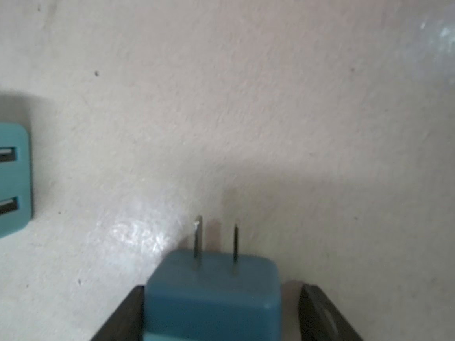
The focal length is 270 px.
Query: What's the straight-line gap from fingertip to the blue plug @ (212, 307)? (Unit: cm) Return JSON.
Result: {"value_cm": 2.2}
